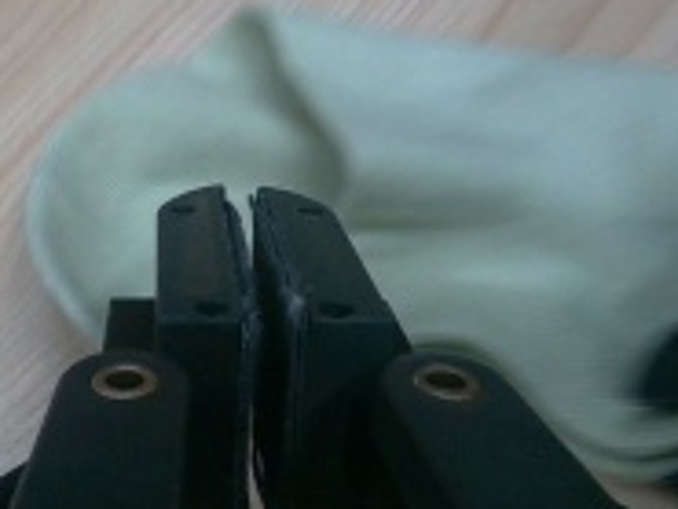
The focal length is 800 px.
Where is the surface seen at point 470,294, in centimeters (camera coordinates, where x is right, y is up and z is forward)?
(1.8, -0.6, 11.8)

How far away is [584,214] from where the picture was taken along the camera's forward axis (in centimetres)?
13.1

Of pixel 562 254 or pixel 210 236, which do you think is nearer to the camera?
pixel 210 236

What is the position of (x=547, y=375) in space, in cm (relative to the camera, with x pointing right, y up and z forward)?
(2.7, -1.6, 11.5)

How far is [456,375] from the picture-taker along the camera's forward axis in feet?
0.24

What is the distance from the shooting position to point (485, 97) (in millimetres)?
137

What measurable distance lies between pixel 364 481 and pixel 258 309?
0.02 m

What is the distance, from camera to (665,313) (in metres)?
0.12

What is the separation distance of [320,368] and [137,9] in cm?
11.7

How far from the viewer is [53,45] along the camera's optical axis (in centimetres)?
15.8

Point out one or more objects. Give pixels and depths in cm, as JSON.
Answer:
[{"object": "sock", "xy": [522, 177], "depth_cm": 12.5}]

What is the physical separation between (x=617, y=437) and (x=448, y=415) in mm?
52

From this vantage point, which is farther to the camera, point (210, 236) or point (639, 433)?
point (639, 433)

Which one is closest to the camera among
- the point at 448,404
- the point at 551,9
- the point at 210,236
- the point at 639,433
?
the point at 448,404

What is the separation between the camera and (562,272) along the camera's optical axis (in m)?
0.12

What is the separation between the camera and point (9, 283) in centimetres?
13.2

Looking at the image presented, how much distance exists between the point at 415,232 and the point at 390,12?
65 millimetres

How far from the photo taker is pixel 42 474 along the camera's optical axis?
57mm
